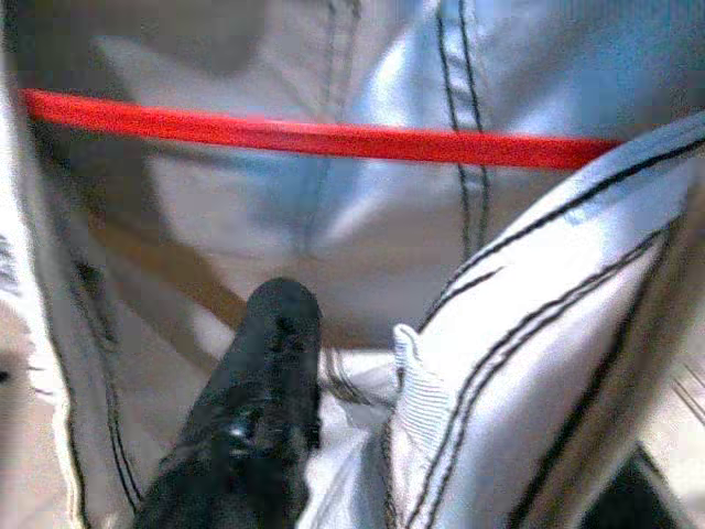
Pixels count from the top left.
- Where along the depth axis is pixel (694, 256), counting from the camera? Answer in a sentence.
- Pixel (694, 256) sits about 9 centimetres away.
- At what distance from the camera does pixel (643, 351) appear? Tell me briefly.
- 9 centimetres from the camera.
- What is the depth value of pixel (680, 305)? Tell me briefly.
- Estimated at 9 centimetres.
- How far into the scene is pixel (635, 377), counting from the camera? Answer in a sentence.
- That's 9 centimetres.
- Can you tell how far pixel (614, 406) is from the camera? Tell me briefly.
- 9 centimetres.
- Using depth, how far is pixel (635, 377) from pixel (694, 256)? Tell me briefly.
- Close to 3 centimetres.
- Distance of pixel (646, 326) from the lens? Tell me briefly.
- Somewhere near 9 centimetres.
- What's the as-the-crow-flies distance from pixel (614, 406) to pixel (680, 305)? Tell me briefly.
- roughly 3 centimetres
